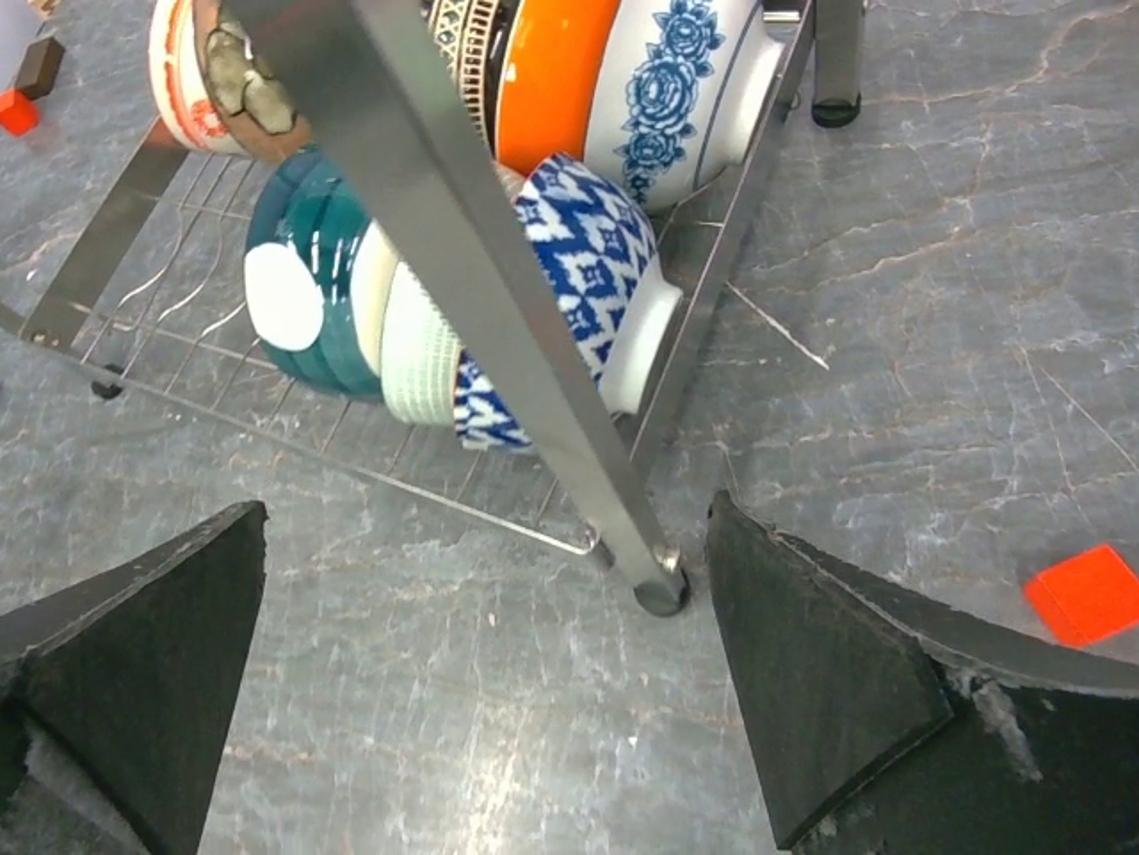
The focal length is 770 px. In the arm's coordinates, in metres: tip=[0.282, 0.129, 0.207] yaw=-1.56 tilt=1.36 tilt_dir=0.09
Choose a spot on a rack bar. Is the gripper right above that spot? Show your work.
Rack bar: at (353, 54)
Going straight down, the gripper lands at: (656, 672)
Offset right in the picture ≈ 0.012 m, ignoring height (the point only appears left of the landing spot because of the viewpoint)
Offset up in the picture ≈ 0.032 m
Picture right, in the arm's axes = (cos(yaw), sin(yaw)) = (cos(-1.56), sin(-1.56)) = (0.011, -1.000)
Picture up, in the arm's axes = (-sin(yaw), cos(yaw)) = (1.000, 0.011)
Move = offset right × picture right + offset up × picture up = 0.012 × (0.011, -1.000) + 0.032 × (1.000, 0.011) = (0.032, -0.012) m
New position = tip + move = (0.282, 0.129) + (0.032, -0.012) = (0.314, 0.117) m
Length of the move = √(0.032² + (-0.012)²) = 0.034 m
Lined up (within 0.02 m)? 0.034 ≥ 0.02, so no
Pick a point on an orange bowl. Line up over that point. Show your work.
Orange bowl: at (536, 70)
Going straight down, the gripper lands at: (656, 672)
Offset right in the picture ≈ -0.002 m
Offset up in the picture ≈ 0.192 m
Picture right, in the arm's axes = (cos(yaw), sin(yaw)) = (cos(-1.56), sin(-1.56)) = (0.011, -1.000)
Picture up, in the arm's axes = (-sin(yaw), cos(yaw)) = (1.000, 0.011)
Move = offset right × picture right + offset up × picture up = -0.002 × (0.011, -1.000) + 0.192 × (1.000, 0.011) = (0.192, 0.004) m
New position = tip + move = (0.282, 0.129) + (0.192, 0.004) = (0.474, 0.133) m
Length of the move = √(0.192² + 0.004²) = 0.192 m
Lined up before the move (within 0.02 m)? 0.192 ≥ 0.02, so no
